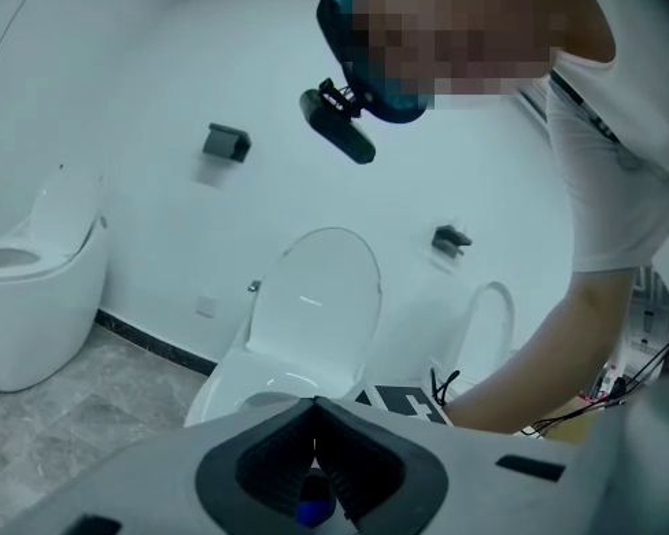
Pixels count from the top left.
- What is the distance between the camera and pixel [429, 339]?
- Approximately 105.9 centimeters.
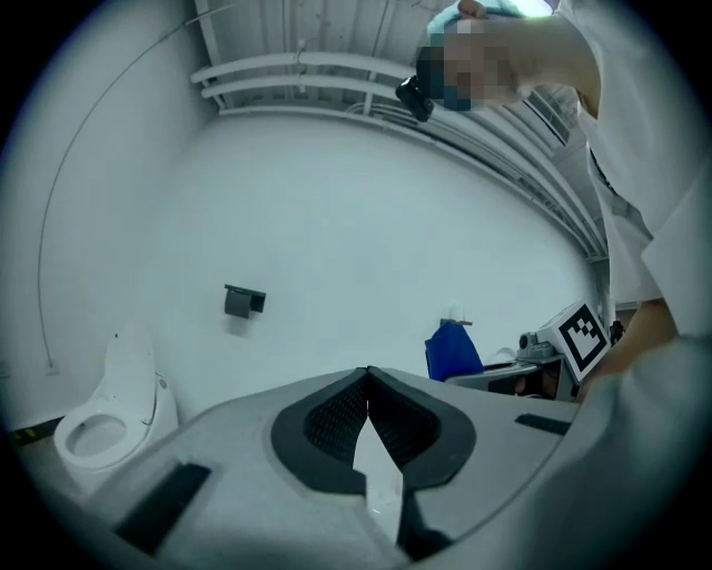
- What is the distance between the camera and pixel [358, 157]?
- Approximately 100.3 centimeters.
